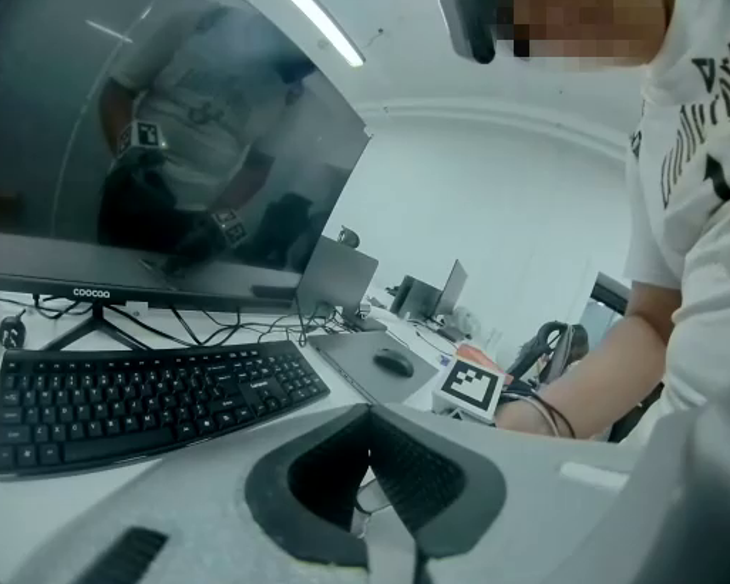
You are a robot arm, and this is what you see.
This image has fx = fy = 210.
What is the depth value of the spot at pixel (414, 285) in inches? 45.6 inches.
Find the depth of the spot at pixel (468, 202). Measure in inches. 80.5 inches.
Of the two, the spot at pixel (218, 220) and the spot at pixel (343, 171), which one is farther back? The spot at pixel (343, 171).
